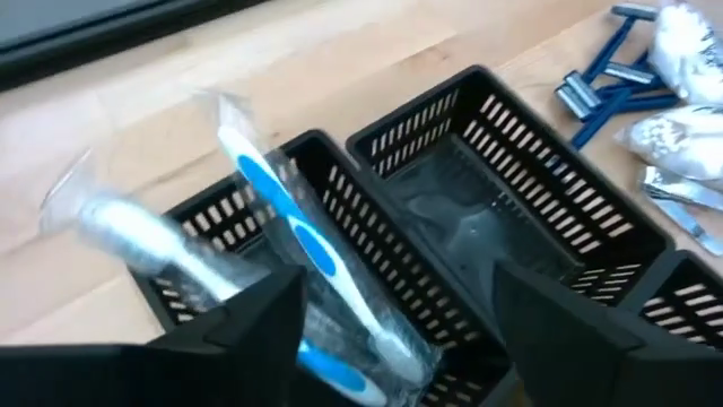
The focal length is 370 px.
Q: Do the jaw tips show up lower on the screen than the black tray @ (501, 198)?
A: yes
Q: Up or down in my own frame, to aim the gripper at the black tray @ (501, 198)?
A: down
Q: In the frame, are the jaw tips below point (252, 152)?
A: yes
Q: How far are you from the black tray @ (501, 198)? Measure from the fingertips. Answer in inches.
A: 6.6
